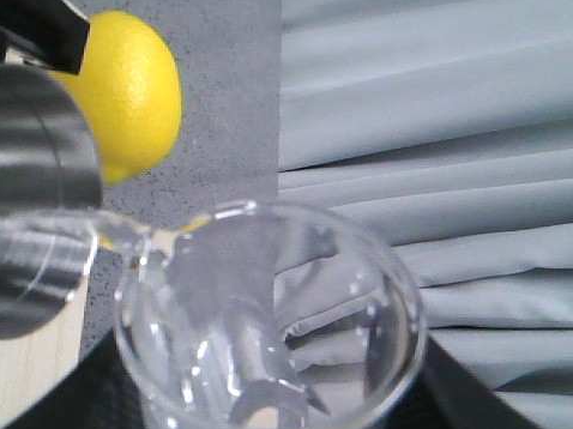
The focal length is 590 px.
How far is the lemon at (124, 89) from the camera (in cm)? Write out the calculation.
Real size ≈ 7.6 cm
Edges: (91, 16), (157, 162)
Size in pixels = sqrt((157 - 91)^2 + (162 - 16)^2) = 160 px
Depth = focal length * real size / size in pixels = 590 * 7.6 / 160 = 28.0 cm
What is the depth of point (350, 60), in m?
0.704
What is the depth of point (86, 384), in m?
0.086
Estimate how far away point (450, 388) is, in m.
0.085
